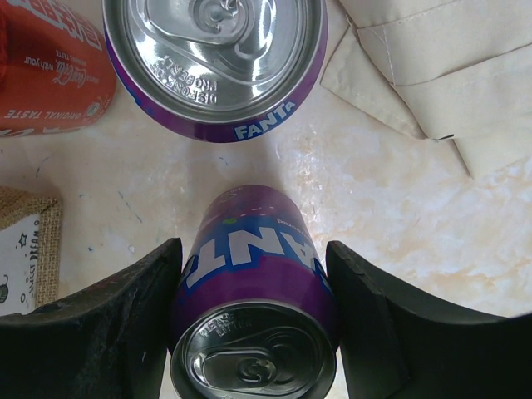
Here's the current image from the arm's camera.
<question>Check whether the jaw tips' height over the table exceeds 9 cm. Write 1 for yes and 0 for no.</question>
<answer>0</answer>
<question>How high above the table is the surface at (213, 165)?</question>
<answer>Roughly 0.0 cm</answer>
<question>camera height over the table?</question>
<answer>Roughly 20.4 cm</answer>
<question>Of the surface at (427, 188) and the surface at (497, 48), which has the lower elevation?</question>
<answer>The surface at (427, 188)</answer>
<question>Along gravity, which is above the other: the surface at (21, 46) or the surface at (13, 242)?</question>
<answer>The surface at (21, 46)</answer>
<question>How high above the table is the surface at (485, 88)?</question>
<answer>Roughly 3.5 cm</answer>
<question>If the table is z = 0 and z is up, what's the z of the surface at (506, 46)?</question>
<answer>Roughly 3.8 cm</answer>
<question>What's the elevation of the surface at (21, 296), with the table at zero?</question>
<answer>Roughly 2.8 cm</answer>
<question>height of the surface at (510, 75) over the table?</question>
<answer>Roughly 3.8 cm</answer>
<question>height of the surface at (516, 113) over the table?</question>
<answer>Roughly 3.5 cm</answer>
